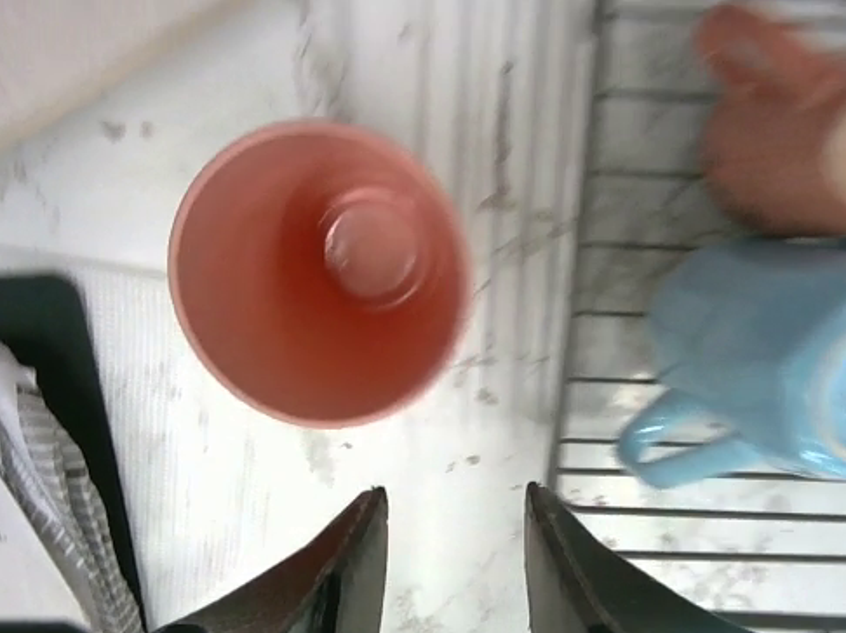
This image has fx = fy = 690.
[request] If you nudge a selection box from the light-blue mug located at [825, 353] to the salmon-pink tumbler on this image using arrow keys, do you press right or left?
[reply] Left
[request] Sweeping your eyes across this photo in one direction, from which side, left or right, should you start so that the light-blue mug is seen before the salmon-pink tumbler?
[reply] Right
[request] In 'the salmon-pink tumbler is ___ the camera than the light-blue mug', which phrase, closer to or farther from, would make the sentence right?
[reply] Farther from
